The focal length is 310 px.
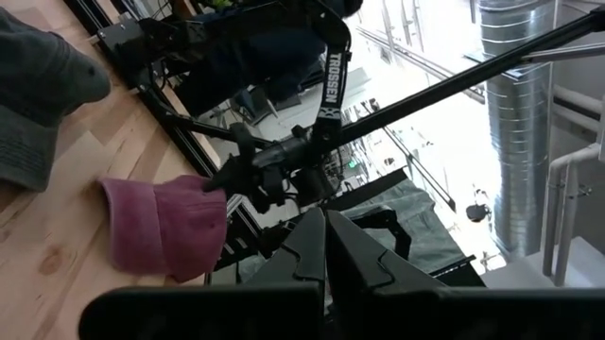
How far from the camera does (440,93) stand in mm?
786

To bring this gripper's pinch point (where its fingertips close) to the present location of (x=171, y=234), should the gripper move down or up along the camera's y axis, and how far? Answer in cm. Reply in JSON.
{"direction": "down", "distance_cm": 7.2}

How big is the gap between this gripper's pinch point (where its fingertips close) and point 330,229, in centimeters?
2.0

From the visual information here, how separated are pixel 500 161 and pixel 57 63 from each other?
13.314 ft

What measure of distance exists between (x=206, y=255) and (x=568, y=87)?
3.65m

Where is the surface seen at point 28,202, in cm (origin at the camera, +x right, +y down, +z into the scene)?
(-30.2, 3.3, 33.2)

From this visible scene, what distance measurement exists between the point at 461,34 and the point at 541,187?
2.04m

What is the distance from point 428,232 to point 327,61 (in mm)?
2443

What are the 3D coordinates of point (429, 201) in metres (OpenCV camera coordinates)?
(1.170, 0.274, 2.864)

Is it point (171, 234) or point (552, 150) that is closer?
point (171, 234)

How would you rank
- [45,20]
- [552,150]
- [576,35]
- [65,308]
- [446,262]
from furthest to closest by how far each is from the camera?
[552,150] > [446,262] > [576,35] > [45,20] > [65,308]

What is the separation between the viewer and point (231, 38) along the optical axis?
600 mm

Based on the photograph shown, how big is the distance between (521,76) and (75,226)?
351.1cm

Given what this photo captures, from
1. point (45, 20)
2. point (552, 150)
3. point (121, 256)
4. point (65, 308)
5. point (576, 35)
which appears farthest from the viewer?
point (552, 150)

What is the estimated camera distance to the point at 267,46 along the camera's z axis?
1.36 meters

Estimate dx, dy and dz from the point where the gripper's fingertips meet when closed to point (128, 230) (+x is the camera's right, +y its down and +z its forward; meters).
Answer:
(-0.238, 0.056, 0.282)

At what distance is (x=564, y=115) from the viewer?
2937 millimetres

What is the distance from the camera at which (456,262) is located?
241.1cm

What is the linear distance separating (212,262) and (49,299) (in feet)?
0.71

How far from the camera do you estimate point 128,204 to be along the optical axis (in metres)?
0.40

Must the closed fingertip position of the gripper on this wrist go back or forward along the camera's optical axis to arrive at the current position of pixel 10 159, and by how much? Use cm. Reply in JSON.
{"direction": "forward", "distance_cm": 18.0}

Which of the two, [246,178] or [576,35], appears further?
[576,35]

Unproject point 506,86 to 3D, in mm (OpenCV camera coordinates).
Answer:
(1960, -838, 2952)

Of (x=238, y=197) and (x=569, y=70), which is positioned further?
(x=569, y=70)

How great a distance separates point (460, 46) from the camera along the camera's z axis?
376.9cm

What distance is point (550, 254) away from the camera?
3449 millimetres

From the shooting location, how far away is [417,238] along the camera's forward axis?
2674 mm
